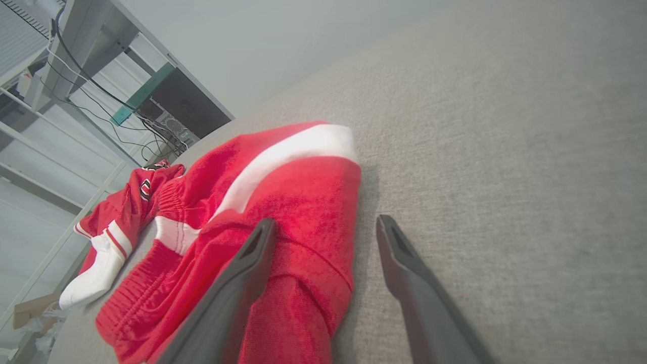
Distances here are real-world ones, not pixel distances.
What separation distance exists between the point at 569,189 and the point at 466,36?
15.2 centimetres

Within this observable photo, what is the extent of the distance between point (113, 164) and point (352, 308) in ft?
6.943

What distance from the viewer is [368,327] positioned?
9.6 cm

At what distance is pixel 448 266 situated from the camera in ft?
0.303

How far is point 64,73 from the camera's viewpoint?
2.644ft

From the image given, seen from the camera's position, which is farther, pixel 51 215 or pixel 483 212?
pixel 51 215

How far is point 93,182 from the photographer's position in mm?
1590

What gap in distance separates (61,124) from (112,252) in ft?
6.082

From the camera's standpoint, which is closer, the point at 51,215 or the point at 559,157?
the point at 559,157

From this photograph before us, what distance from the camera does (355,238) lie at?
12.2 cm

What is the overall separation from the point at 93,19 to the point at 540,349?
103.8 cm

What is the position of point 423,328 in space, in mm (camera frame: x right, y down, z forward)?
(25, 37, 62)

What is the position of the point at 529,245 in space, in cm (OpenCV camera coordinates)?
(7.0, 2.2, 8.2)

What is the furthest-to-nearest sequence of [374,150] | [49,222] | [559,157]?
[49,222] → [374,150] → [559,157]

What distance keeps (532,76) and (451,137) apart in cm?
5.2

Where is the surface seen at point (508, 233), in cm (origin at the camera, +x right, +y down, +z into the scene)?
(6.7, 1.9, 8.8)

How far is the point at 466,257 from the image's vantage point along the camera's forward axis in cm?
9.1

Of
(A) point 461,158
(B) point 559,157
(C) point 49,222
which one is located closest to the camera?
(B) point 559,157

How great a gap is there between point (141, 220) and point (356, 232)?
0.300 metres

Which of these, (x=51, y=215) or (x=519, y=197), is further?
(x=51, y=215)

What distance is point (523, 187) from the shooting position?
0.094 meters

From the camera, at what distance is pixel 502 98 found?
0.413 ft

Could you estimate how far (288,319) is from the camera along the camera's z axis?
87mm
